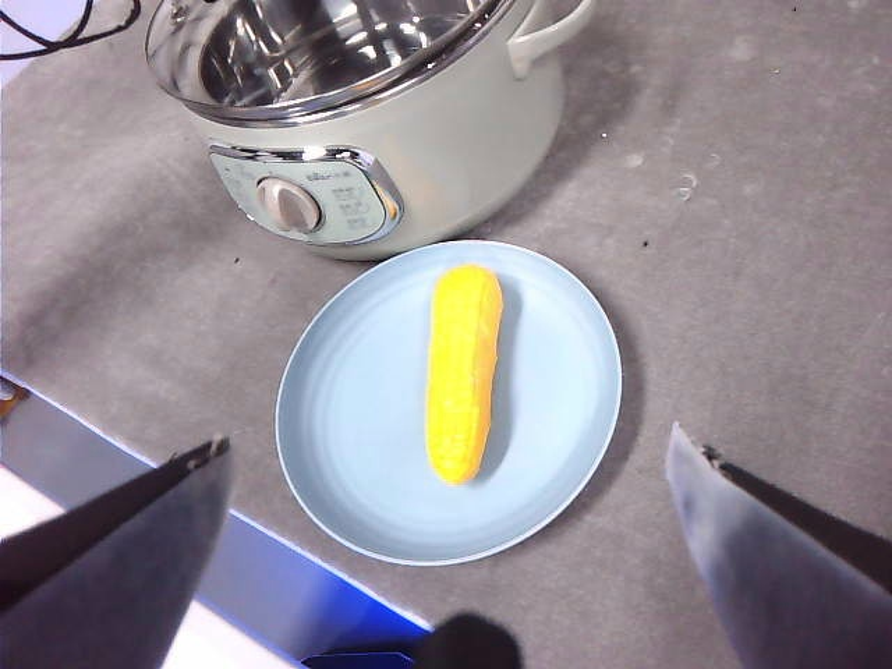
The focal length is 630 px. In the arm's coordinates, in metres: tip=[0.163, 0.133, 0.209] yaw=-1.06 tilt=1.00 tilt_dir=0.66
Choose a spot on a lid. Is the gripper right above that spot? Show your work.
Lid: pixel (240, 59)
Where the gripper would land: (550, 633)
Error right in the picture ~ -0.180 m
Error up in the picture ~ 0.364 m
Picture right, in the arm's axes = (cos(yaw), sin(yaw)) = (cos(-1.06), sin(-1.06)) = (0.489, -0.872)
Picture up, in the arm's axes = (-sin(yaw), cos(yaw)) = (0.872, 0.489)
Move = error right * picture right + error up * picture up = -0.180 * (0.489, -0.872) + 0.364 * (0.872, 0.489) = (0.229, 0.335) m
Goal = tip + move = (0.163, 0.133) + (0.229, 0.335) = (0.392, 0.468) m
Length of the move = sqrt(0.229**2 + 0.335**2) = 0.406 m
Lined up (within 0.02 m)? 0.406 >= 0.02, so no
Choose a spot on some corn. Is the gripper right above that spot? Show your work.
Corn: pixel (466, 310)
Where the gripper would land: (550, 633)
Error right in the picture ~ -0.030 m
Error up in the picture ~ 0.163 m
Picture right, in the arm's axes = (cos(yaw), sin(yaw)) = (cos(-1.06), sin(-1.06)) = (0.489, -0.872)
Picture up, in the arm's axes = (-sin(yaw), cos(yaw)) = (0.872, 0.489)
Move = error right * picture right + error up * picture up = -0.030 * (0.489, -0.872) + 0.163 * (0.872, 0.489) = (0.127, 0.106) m
Goal = tip + move = (0.163, 0.133) + (0.127, 0.106) = (0.290, 0.239) m
Length of the move = sqrt(0.127**2 + 0.106**2) = 0.165 m
Lined up (within 0.02 m)? 0.165 >= 0.02, so no
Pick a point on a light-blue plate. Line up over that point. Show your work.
Light-blue plate: pixel (354, 382)
Where the gripper would land: (550, 633)
Error right in the picture ~ -0.110 m
Error up in the picture ~ 0.147 m
Picture right, in the arm's axes = (cos(yaw), sin(yaw)) = (cos(-1.06), sin(-1.06)) = (0.489, -0.872)
Picture up, in the arm's axes = (-sin(yaw), cos(yaw)) = (0.872, 0.489)
Move = error right * picture right + error up * picture up = -0.110 * (0.489, -0.872) + 0.147 * (0.872, 0.489) = (0.074, 0.168) m
Goal = tip + move = (0.163, 0.133) + (0.074, 0.168) = (0.237, 0.301) m
Length of the move = sqrt(0.074**2 + 0.168**2) = 0.184 m
Already lined up (within 0.02 m)? 0.184 >= 0.02, so no
